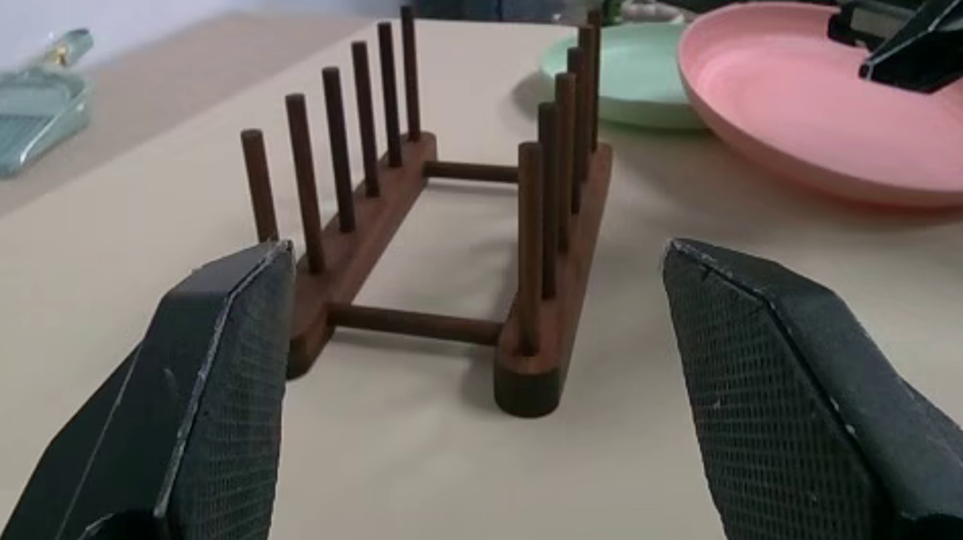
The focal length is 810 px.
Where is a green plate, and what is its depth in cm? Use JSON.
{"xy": [645, 66], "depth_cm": 60.7}
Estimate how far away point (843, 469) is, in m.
0.064
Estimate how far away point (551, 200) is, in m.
0.288
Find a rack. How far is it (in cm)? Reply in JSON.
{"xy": [560, 174], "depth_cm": 30.0}
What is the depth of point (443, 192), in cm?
44.1
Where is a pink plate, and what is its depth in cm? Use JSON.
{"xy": [774, 86], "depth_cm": 50.4}
